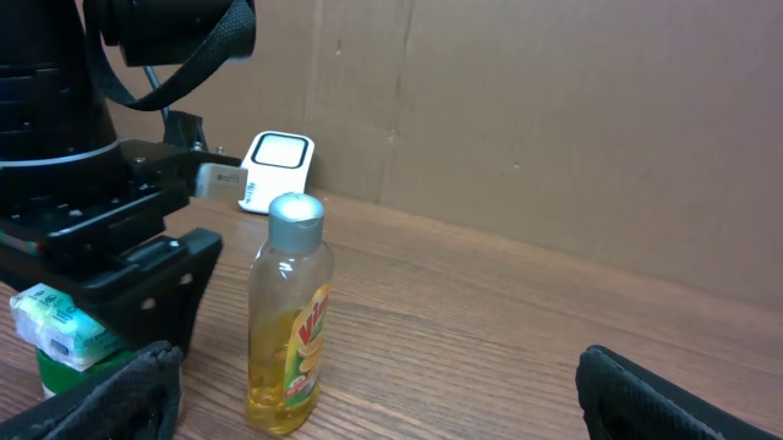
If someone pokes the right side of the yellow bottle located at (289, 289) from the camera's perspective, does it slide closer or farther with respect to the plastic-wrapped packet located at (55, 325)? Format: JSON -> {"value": "closer"}
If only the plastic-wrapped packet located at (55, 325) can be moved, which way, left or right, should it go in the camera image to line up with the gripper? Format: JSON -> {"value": "right"}
